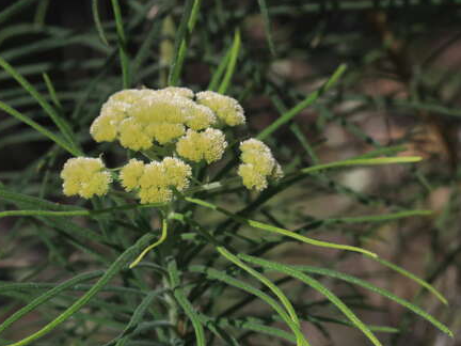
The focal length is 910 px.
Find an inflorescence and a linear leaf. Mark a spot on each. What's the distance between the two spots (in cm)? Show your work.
Inflorescence: at (165, 140), depth ≈ 27.4 cm
Linear leaf: at (85, 296), depth ≈ 24.4 cm
Offset across the image ≈ 4.8 cm
Depth offset = 27.4 − 24.4 = 3.0 cm
Total distance = √(offset across the image² + depth offset²) = √(4.8² + 3.0²) = 5.7 cm
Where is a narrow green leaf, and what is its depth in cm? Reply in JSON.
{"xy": [46, 213], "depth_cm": 25.3}
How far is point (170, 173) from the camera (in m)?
0.267
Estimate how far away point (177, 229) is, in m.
0.312
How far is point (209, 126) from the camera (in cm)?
28.6
